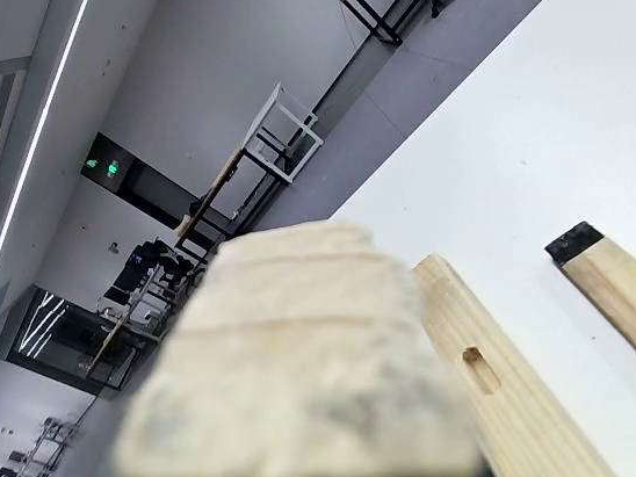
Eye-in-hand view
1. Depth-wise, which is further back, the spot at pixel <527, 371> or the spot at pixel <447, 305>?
spot at pixel <447, 305>
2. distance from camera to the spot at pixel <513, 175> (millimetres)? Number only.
267
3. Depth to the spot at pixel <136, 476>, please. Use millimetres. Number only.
39
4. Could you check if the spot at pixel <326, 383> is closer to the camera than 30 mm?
No
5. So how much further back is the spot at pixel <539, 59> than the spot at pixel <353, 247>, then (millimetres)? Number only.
228
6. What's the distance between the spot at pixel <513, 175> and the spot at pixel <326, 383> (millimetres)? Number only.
268
